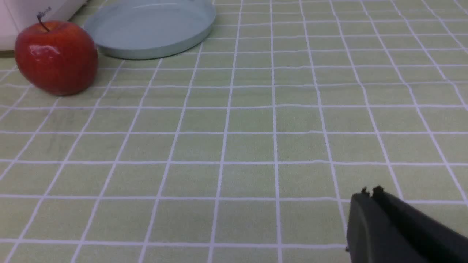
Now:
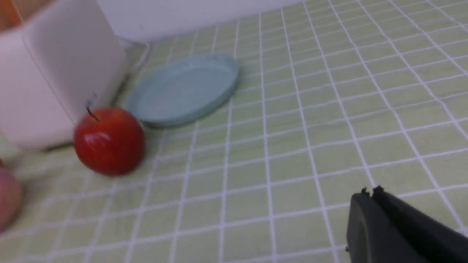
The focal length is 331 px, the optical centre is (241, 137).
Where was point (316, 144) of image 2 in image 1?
[281, 104]
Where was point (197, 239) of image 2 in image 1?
[138, 172]
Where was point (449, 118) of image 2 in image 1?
[412, 102]
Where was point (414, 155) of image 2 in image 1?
[373, 130]
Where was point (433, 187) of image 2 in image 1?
[385, 161]
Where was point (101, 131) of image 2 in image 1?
[50, 43]
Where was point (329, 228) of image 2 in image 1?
[278, 182]
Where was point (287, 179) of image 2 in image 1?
[245, 131]
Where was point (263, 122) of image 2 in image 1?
[231, 73]
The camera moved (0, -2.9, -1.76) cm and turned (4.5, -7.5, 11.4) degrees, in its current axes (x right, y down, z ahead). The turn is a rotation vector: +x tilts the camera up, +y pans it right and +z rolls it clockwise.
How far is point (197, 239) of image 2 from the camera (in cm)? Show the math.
Match in image 1: (138, 172)
Lens distortion: small
Corrected for the turn = (138, 172) rotated by (-4.5, 7.5, -11.4) degrees = (194, 212)
Shift in y = 212 − 239 = -27 px
Pixels from centre = 212 − 137 = 75 px
Depth = (focal length × move down − pixels from centre × move ahead) / shift = (331 × (-2.9) − 75 × (-1.76)) / (-27) = (-959.9 − (-132)) / (-27) = -827.9 / (-27) = 30.7 cm
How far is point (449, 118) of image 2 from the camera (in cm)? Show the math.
Match in image 1: (412, 102)
Lens distortion: small
Corrected for the turn = (412, 102) rotated by (-4.5, 7.5, -11.4) degrees = (460, 86)
Shift in y = 86 − 118 = -32 px
Pixels from centre = 86 − 137 = -51 px
Depth = (focal length × move down − pixels from centre × move ahead) / shift = (331 × (-2.9) − (-51) × (-1.76)) / (-32) = (-959.9 − 89.76) / (-32) = -1049.66 / (-32) = 32.8 cm
